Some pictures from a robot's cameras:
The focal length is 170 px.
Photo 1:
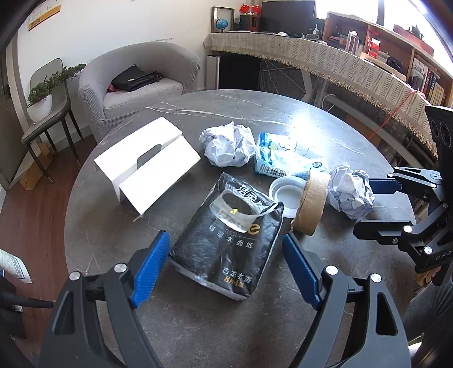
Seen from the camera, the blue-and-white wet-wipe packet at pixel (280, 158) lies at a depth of 17.1 centimetres.
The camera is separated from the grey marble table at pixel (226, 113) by 25.9 centimetres.
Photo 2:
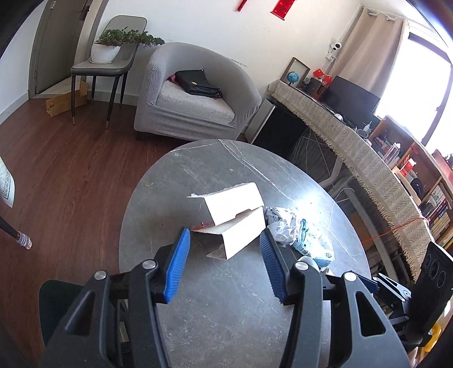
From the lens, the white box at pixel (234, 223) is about 15.9 centimetres away.
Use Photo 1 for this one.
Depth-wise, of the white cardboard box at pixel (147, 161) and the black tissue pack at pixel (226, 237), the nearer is the black tissue pack.
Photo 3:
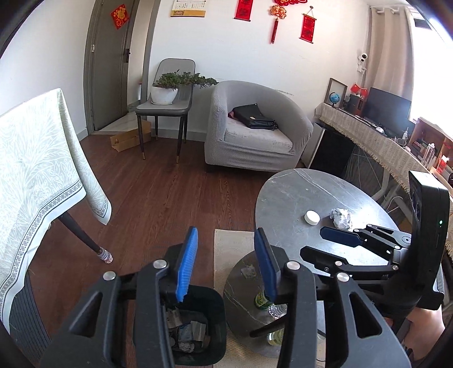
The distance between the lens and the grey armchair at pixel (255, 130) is 115.0 centimetres.
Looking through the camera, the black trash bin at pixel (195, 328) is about 45.5 centimetres away.
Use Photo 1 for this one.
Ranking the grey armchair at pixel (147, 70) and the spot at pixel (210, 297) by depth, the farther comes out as the grey armchair at pixel (147, 70).
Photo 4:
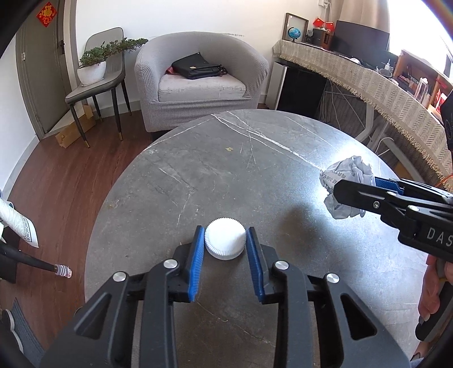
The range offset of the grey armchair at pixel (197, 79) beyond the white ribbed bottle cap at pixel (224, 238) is 74.3 centimetres.
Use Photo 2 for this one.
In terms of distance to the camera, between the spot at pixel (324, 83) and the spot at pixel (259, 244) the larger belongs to the spot at pixel (324, 83).
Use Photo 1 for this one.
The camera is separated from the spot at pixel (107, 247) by 11.0 centimetres.
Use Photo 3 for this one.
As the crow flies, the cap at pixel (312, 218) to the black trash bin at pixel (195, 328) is 53.6 centimetres.
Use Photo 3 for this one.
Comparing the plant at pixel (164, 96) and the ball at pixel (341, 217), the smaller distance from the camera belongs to the ball.
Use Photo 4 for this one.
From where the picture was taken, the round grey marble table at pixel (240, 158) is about 19.3 centimetres away.
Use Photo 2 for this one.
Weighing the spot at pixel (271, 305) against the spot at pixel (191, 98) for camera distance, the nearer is the spot at pixel (271, 305).
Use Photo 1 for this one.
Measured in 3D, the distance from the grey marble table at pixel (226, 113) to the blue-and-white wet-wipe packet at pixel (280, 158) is 13.6 centimetres.
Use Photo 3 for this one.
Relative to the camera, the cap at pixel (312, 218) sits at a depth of 29.8 centimetres.
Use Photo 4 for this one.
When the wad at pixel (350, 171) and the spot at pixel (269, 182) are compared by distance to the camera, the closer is the wad at pixel (350, 171).
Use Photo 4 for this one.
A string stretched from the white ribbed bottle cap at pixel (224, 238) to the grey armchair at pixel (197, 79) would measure 100.9 centimetres.
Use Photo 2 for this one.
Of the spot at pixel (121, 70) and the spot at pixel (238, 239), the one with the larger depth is the spot at pixel (121, 70).
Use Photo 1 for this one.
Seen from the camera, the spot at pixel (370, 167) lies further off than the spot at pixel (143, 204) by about 9.4 centimetres.
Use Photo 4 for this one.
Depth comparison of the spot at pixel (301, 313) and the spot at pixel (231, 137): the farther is the spot at pixel (231, 137).
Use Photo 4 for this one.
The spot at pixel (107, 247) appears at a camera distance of 11.2 centimetres.
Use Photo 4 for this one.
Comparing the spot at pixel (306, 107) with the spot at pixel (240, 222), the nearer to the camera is the spot at pixel (240, 222).
